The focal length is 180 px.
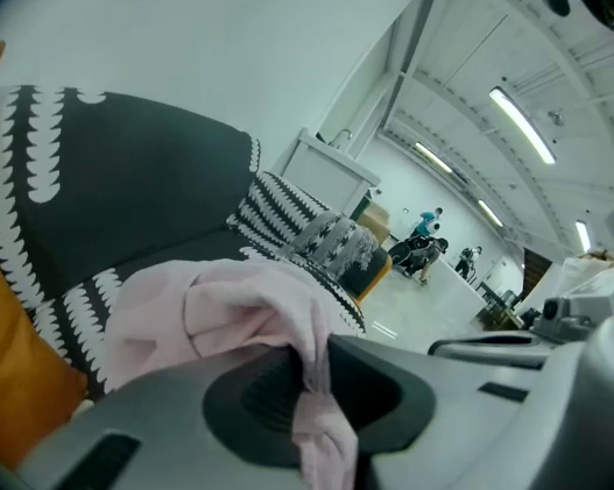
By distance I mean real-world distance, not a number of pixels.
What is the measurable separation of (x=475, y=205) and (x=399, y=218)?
2344mm

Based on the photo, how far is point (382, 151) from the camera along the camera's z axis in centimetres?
419.0

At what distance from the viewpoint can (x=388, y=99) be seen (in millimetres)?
2615

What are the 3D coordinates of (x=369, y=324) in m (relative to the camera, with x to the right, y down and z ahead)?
(0.516, 0.655, 1.316)

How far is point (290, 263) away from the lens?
503mm

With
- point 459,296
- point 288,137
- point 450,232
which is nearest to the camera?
point 288,137

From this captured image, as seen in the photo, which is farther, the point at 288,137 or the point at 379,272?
the point at 288,137

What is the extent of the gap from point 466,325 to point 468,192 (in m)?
3.649

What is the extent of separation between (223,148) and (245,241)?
0.260 meters

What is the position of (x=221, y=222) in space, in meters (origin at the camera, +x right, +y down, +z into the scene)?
(-0.256, -0.068, 0.503)

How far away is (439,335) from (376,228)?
5.383ft

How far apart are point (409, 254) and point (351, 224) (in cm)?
232.4

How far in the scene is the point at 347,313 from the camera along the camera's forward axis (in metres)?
0.454

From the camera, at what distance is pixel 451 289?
207.5cm

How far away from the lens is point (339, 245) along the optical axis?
1.779 feet

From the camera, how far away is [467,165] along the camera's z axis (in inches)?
117.51

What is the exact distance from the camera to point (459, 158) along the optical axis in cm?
300.9

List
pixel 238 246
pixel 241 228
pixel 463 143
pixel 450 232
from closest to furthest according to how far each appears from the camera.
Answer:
pixel 238 246 < pixel 241 228 < pixel 463 143 < pixel 450 232

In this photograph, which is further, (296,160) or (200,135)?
(296,160)

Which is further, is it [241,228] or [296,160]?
[296,160]

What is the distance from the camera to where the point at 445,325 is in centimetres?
189.6

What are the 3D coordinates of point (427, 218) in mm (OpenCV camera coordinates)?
(3114, -728, 3996)

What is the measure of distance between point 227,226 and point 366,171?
0.696 m
